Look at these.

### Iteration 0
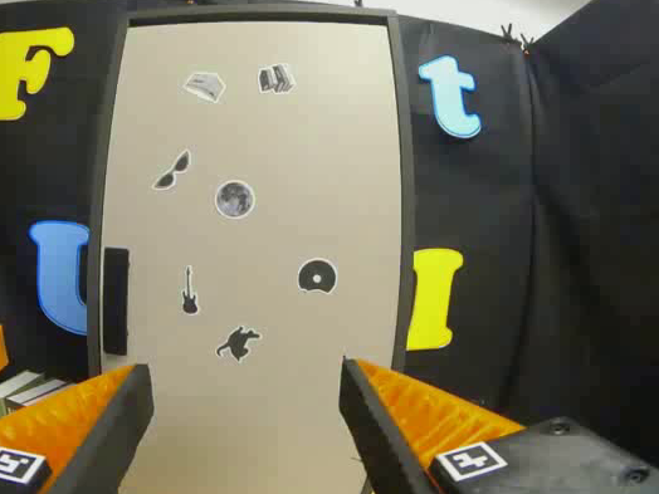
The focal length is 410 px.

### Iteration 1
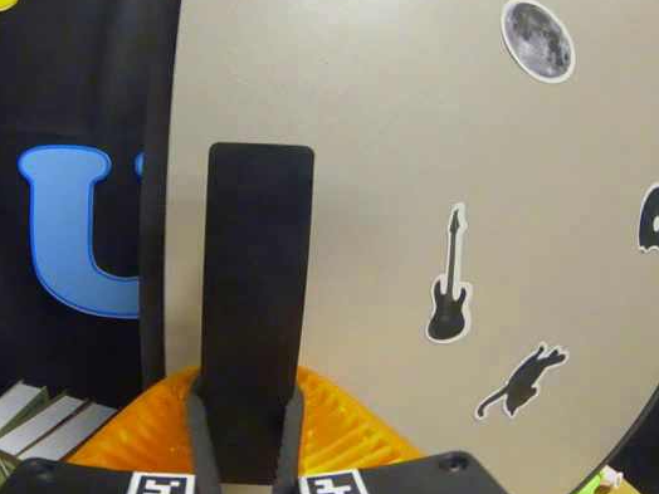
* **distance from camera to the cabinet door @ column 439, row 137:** 15.3 centimeters
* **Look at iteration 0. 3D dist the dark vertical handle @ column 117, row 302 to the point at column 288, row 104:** 33.3 centimeters
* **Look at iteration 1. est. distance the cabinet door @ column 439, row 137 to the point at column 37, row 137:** 62.6 centimeters
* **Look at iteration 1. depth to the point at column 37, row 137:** 49.6 centimeters
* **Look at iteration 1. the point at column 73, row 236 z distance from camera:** 54.9 centimeters
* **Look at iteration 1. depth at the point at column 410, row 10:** 14.3 centimeters
